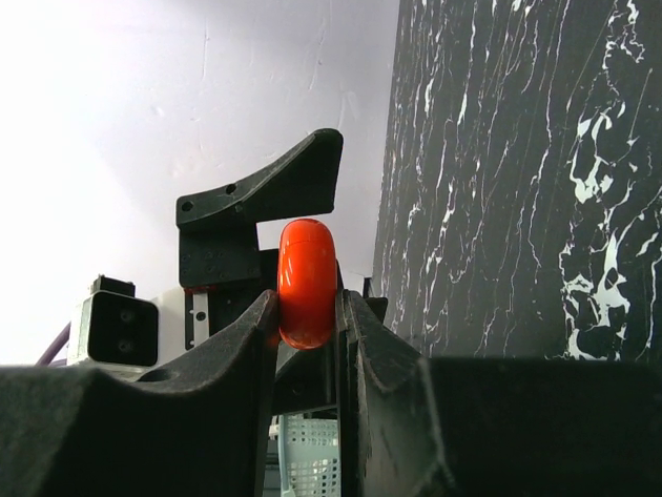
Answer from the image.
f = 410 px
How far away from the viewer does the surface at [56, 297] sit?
0.855 m
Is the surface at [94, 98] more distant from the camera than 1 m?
no
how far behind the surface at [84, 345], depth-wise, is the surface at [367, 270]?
0.637 m
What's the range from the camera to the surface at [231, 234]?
0.263 m
